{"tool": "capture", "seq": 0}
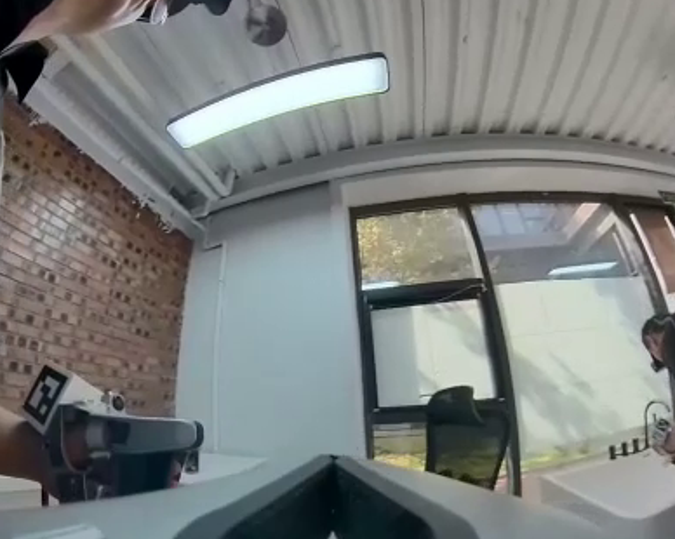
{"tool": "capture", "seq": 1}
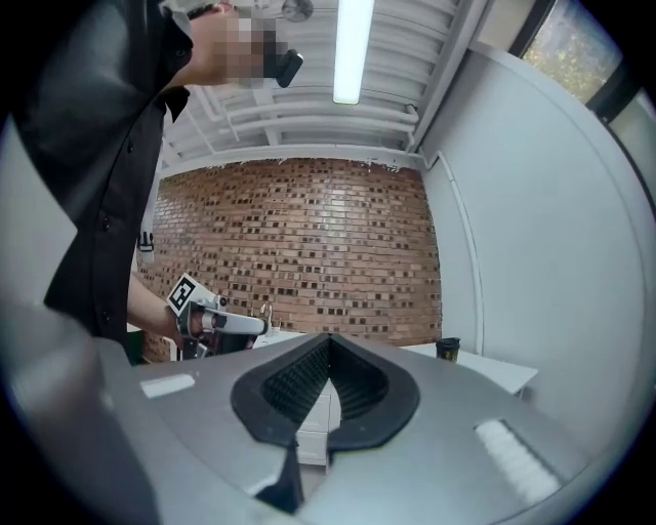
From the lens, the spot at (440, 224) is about 4 ft away.
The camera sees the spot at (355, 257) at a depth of 4 ft.
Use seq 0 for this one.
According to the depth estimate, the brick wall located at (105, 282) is 4 ft from the camera.
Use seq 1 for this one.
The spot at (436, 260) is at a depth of 4 ft.
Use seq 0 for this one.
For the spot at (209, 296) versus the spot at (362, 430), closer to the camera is the spot at (362, 430).
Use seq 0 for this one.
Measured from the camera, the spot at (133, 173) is 5 ft away.
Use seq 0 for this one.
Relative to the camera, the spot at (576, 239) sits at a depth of 6 ft.
